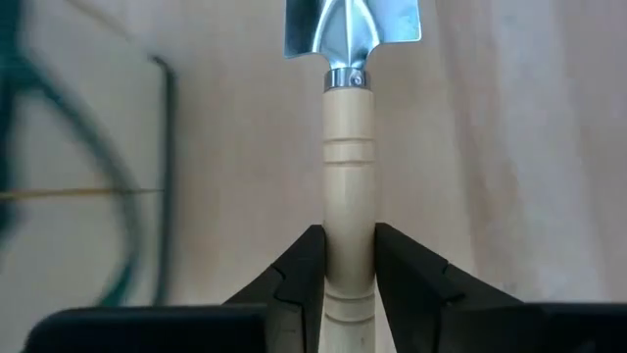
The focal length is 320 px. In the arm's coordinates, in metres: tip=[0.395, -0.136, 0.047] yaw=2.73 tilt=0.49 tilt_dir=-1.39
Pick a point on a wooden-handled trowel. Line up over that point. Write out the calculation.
Wooden-handled trowel: pixel (338, 28)
Going straight down, the gripper lands at: (345, 235)
Error right in the picture ≈ 0.002 m
Error up in the picture ≈ 0.066 m
Picture right, in the arm's axes = (cos(yaw), sin(yaw)) = (cos(2.73), sin(2.73)) = (-0.916, 0.400)
Picture up, in the arm's axes = (-sin(yaw), cos(yaw)) = (-0.400, -0.916)
Move = error right × picture right + error up × picture up = 0.002 × (-0.916, 0.400) + 0.066 × (-0.400, -0.916) = (-0.028, -0.060) m
New position = tip + move = (0.395, -0.136) + (-0.028, -0.060) = (0.367, -0.196) m
Length of the move = √((-0.028)² + (-0.060)²) = 0.066 m
Lined up before moving (within 0.02 m)? 0.066 ≥ 0.02, so no
